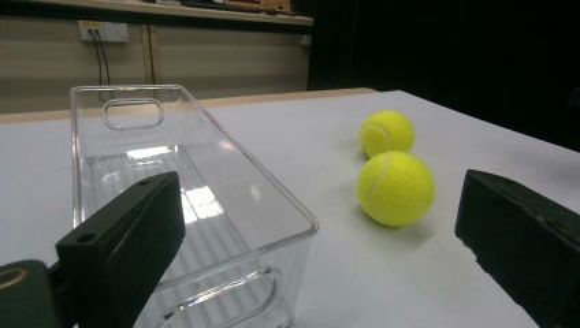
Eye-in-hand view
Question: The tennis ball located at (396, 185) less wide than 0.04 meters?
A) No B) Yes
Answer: A) No

